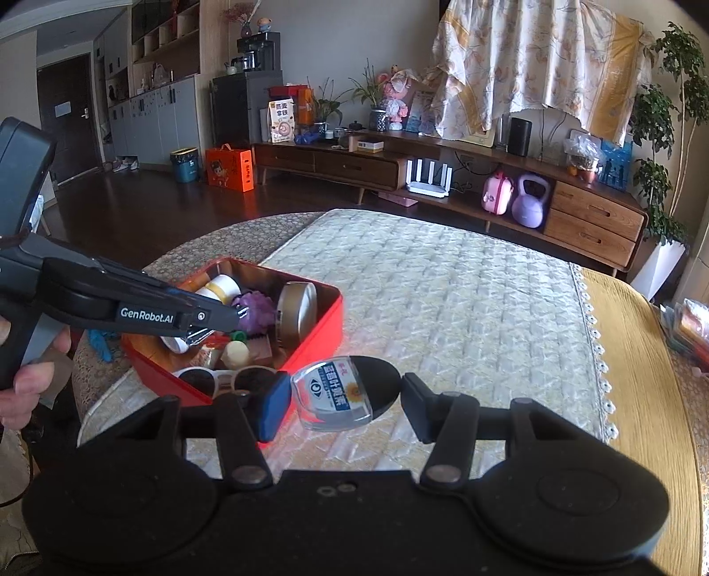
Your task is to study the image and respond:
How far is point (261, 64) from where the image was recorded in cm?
198.3

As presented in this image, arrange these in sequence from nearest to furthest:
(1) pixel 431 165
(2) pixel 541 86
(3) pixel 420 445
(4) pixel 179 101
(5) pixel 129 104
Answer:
(3) pixel 420 445 < (2) pixel 541 86 < (1) pixel 431 165 < (4) pixel 179 101 < (5) pixel 129 104

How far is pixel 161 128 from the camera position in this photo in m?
2.661

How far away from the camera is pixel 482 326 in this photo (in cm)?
40.2

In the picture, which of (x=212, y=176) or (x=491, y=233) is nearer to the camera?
(x=491, y=233)

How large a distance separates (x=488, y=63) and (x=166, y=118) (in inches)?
114.28

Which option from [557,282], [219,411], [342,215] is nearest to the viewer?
[219,411]

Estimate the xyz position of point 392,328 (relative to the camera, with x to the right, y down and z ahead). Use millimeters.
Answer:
(54, 32, 399)

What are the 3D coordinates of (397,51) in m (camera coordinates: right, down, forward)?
(0.299, -1.527, 1.566)

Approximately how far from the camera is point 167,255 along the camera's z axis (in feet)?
1.811

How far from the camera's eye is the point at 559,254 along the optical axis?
4.686ft

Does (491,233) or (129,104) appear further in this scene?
(129,104)

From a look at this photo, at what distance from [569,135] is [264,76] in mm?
2072

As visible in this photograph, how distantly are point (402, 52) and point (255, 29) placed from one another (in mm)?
1276

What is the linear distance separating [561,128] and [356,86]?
1304 mm

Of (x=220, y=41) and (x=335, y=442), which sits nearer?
(x=335, y=442)

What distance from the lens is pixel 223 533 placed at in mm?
40

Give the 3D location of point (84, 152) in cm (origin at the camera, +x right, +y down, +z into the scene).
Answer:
(-391.3, -223.4, 334.6)

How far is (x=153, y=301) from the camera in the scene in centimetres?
14.0

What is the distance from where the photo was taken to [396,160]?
1.693m

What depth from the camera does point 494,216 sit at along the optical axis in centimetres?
154.7

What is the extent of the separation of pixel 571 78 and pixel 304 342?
1.775m

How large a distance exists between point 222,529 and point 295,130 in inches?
97.58
